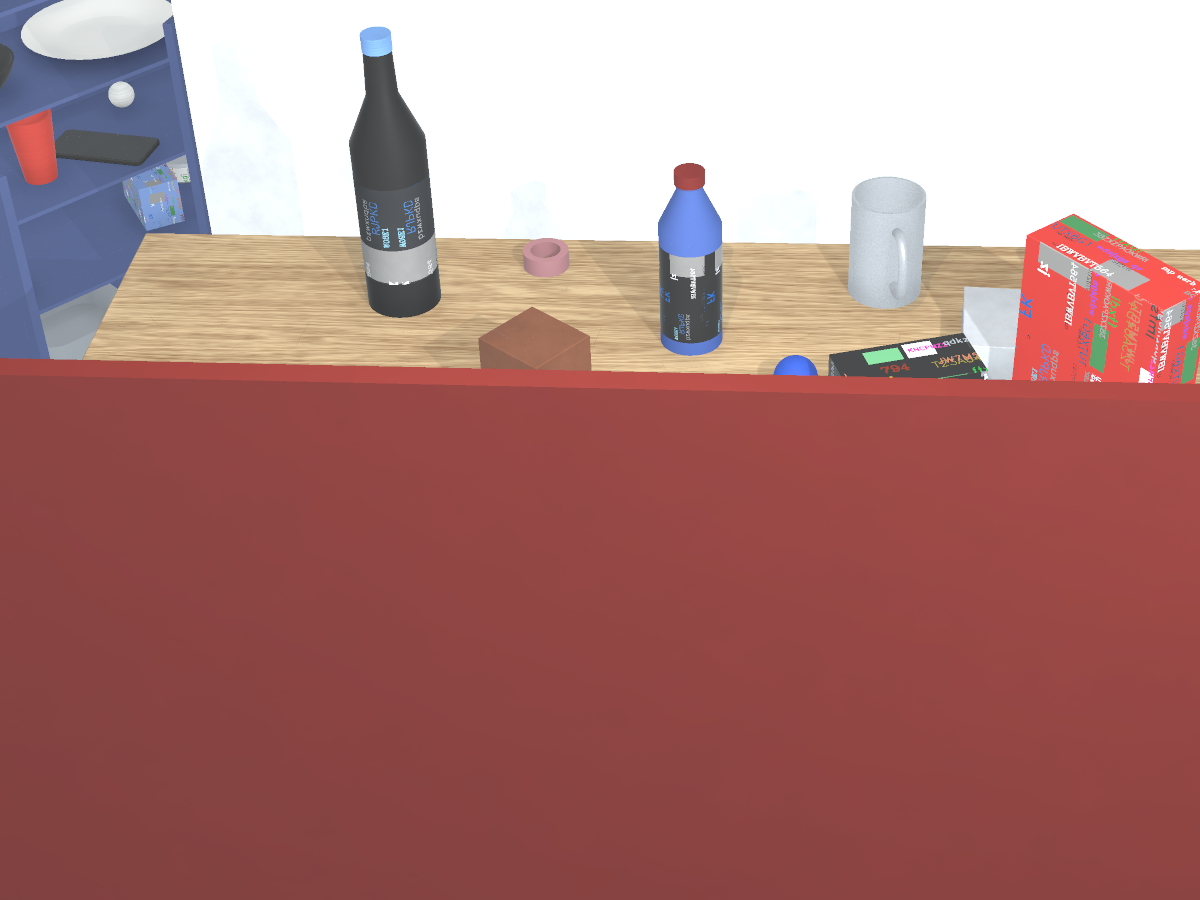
Of the bottle at (x=392, y=191) and the point at (x=930, y=240), the one in front from the camera's view is the bottle at (x=392, y=191).
From where the picture was taken, the mug at (x=886, y=242) is about 2.06 meters away.
The vector from the mug at (x=886, y=242) to the bottle at (x=392, y=191) has a length of 0.49 meters.
In camera coordinates, the point at (x=1163, y=378) has a depth of 1.78 meters.
The point at (x=1163, y=378) lies at a distance from the point at (x=1095, y=332) of about 0.07 meters.
distance from the point at (x=930, y=264) to the point at (x=1196, y=265) is roughly 0.27 meters
The point at (x=1095, y=332) sits 1.81 meters from the camera.
